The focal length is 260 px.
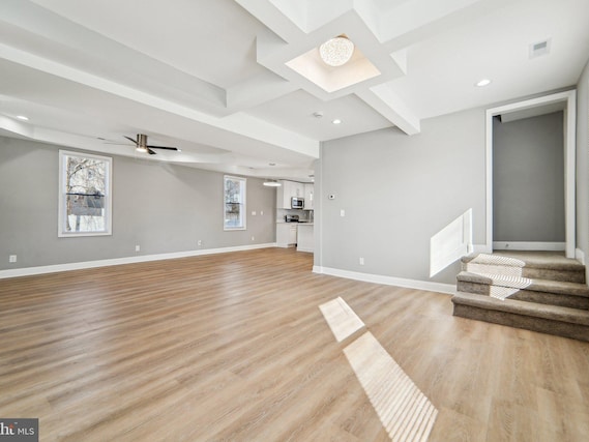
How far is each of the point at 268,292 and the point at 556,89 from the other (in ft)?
15.3

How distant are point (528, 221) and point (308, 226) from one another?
5762 mm

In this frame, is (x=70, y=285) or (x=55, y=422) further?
(x=70, y=285)

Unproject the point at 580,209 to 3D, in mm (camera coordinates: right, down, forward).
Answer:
(3135, -123, 2833)

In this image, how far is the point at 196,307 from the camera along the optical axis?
3434 millimetres

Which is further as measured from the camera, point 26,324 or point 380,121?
point 380,121

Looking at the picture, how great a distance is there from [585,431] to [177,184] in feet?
26.9

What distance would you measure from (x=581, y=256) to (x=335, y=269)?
3.44 m

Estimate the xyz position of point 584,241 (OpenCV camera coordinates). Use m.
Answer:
(3.06, 0.22, 2.73)

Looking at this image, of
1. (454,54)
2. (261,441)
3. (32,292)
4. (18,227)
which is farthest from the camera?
(18,227)

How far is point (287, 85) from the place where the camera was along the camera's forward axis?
2.74 metres

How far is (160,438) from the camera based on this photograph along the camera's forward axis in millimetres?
1377

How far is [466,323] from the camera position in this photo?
9.46 feet

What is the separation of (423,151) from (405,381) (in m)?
3.49

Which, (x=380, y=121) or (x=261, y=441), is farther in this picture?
(x=380, y=121)

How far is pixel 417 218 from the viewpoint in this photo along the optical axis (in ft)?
14.0

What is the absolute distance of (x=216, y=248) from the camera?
855cm

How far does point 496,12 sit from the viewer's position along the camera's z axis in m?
2.00

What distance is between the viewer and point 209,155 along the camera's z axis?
702cm

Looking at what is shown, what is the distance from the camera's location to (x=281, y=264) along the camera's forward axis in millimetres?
6591

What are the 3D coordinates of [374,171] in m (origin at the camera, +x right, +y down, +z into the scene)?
(1.45, -0.90, 4.74)

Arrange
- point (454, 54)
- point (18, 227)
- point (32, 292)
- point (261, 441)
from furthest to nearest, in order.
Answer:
1. point (18, 227)
2. point (32, 292)
3. point (454, 54)
4. point (261, 441)

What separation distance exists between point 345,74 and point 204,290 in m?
3.64
